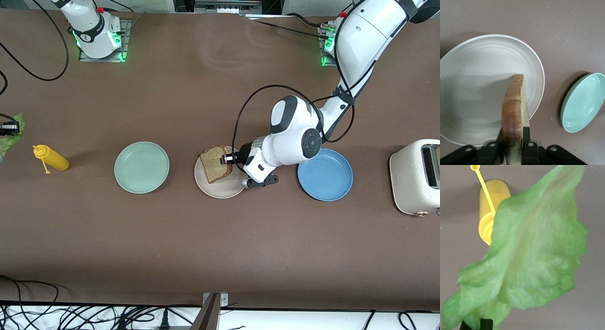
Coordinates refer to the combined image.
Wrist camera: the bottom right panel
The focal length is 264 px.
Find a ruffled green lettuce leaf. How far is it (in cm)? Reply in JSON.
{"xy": [528, 252], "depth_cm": 13.3}
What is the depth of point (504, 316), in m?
0.15
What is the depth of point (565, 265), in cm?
13.9
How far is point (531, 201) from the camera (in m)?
0.13
